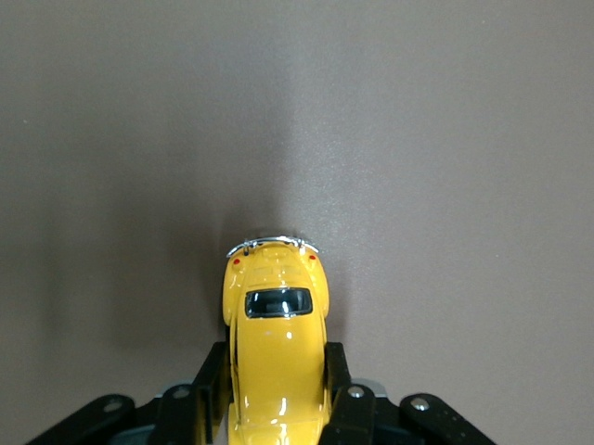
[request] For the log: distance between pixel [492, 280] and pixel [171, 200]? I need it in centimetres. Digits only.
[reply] 14.9
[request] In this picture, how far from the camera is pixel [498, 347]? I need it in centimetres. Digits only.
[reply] 17.2
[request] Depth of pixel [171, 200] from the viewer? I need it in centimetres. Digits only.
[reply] 14.8
